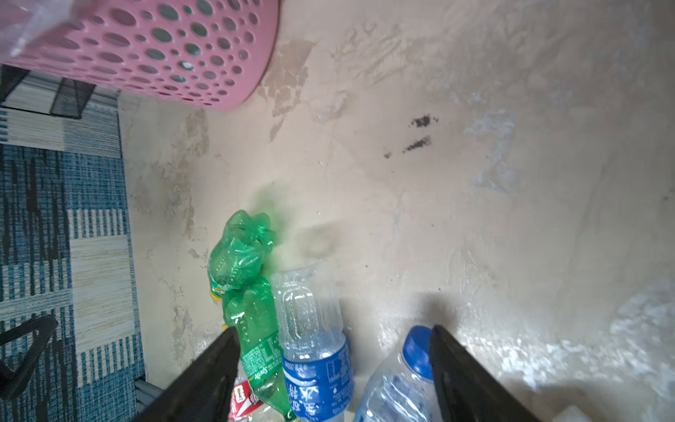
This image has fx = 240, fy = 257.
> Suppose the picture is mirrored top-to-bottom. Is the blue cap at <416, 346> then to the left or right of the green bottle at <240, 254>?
right
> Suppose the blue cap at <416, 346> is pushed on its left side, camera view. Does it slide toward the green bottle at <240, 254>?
no
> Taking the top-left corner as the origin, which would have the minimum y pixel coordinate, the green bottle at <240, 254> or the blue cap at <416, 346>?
the green bottle
